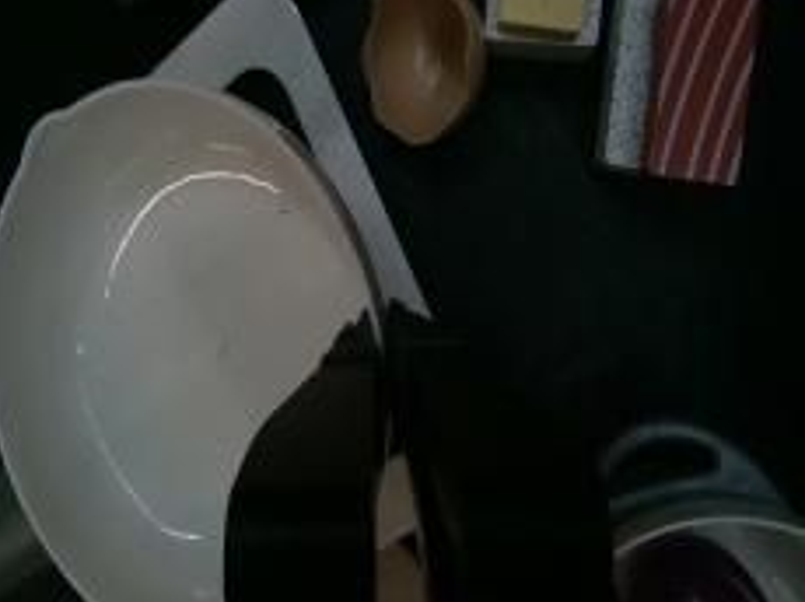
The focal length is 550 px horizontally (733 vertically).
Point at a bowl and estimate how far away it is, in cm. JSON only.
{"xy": [425, 57], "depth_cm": 18.9}
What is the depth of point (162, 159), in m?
0.151
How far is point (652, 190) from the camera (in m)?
0.183
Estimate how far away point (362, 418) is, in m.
0.091
